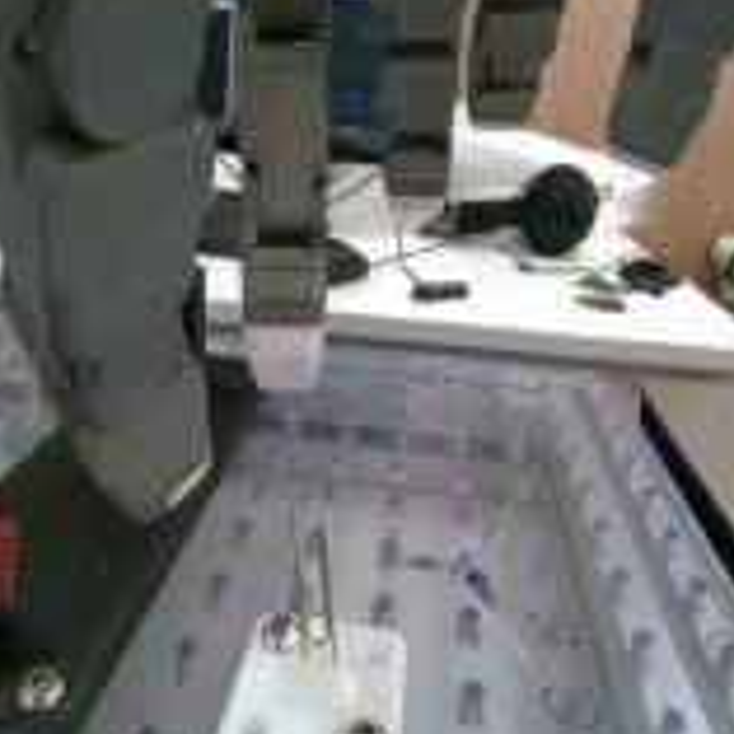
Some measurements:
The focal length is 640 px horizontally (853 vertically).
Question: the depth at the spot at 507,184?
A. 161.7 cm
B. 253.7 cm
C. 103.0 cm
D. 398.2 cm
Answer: C

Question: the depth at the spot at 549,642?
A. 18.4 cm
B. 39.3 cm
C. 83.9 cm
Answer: A

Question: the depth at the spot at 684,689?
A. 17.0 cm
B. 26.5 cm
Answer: A

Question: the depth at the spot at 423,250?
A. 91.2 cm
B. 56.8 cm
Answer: A

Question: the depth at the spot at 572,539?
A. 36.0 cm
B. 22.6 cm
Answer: B

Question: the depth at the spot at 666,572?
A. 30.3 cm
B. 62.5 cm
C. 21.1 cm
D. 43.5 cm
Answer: C

